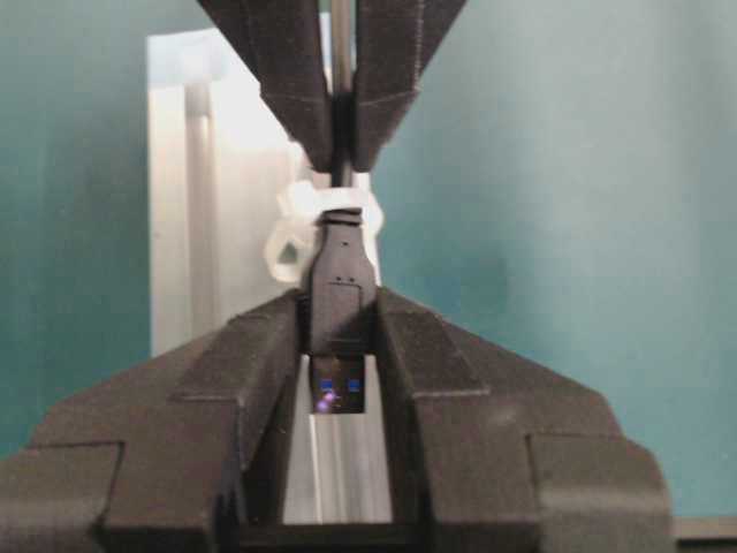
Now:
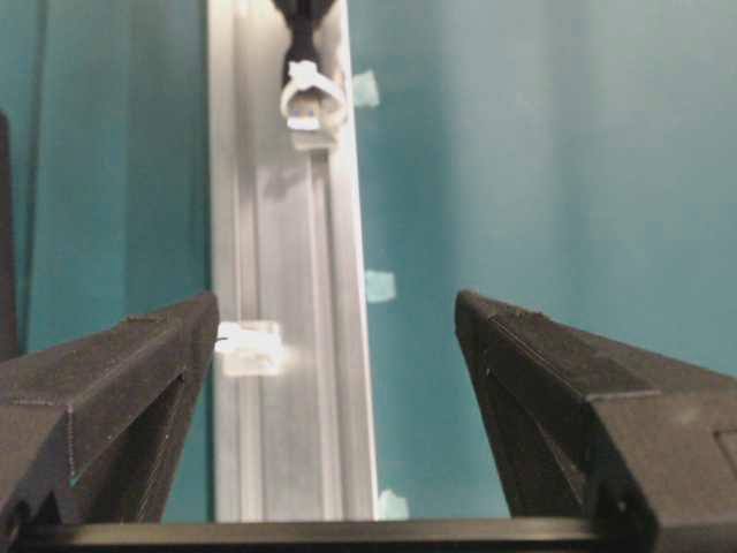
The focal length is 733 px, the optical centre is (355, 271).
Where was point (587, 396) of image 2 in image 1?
on the gripper
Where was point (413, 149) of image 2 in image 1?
out of view
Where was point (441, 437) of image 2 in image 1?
out of view
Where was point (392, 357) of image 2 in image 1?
out of view
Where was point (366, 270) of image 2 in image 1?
out of view
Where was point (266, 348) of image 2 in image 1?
out of view
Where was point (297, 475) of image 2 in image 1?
out of view
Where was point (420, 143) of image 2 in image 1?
out of view
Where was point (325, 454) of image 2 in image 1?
out of view
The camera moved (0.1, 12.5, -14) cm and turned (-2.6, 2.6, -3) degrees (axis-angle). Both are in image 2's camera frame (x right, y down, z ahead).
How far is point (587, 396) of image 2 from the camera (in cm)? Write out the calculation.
Same point in image 1: it moves with the camera, so can't triangulate
Depth by eye ≈ 8.4 cm
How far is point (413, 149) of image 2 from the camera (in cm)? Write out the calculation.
Same point in image 1: out of view, so can't triangulate
Depth by eye ≈ 33.3 cm
